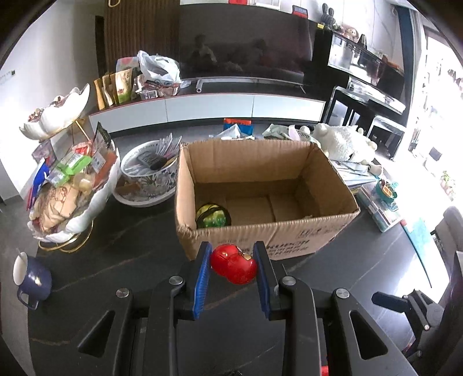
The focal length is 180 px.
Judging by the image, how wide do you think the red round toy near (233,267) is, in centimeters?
about 1.9 cm
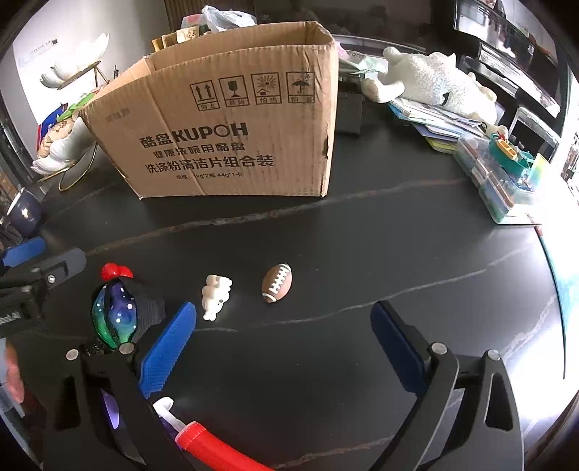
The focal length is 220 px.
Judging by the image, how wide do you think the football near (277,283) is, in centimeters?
about 2.2 cm
